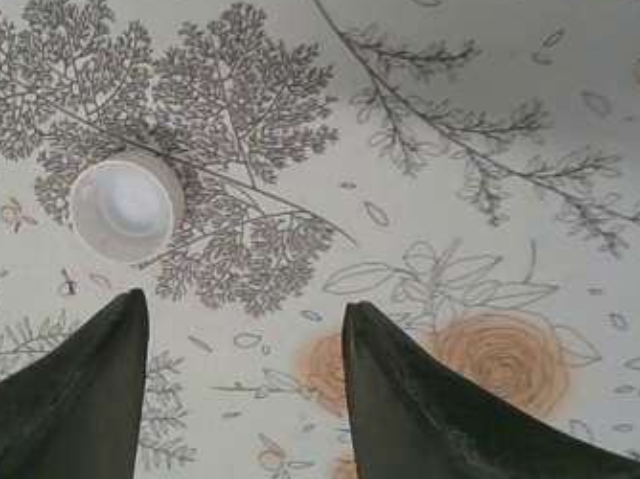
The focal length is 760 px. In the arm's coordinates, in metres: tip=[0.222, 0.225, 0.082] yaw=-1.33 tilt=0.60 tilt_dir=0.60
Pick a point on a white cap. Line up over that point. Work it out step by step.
White cap: at (127, 200)
Going straight down, the gripper lands at: (305, 208)
Gap right in the image ≈ -0.050 m
Gap up in the image ≈ 0.002 m
Image right, in the arm's axes = (cos(yaw), sin(yaw)) = (cos(-1.33), sin(-1.33)) = (0.238, -0.971)
Image up, in the arm's axes = (-sin(yaw), cos(yaw)) = (0.971, 0.238)
Move = gap right · image right + gap up · image up = -0.050 · (0.238, -0.971) + 0.002 · (0.971, 0.238) = (-0.010, 0.049) m
Target = tip + move = (0.222, 0.225) + (-0.010, 0.049) = (0.212, 0.274) m
Distance to move = √((-0.010)² + 0.049²) = 0.050 m
Already lined up (within 0.02 m)? 0.050 ≥ 0.02, so no
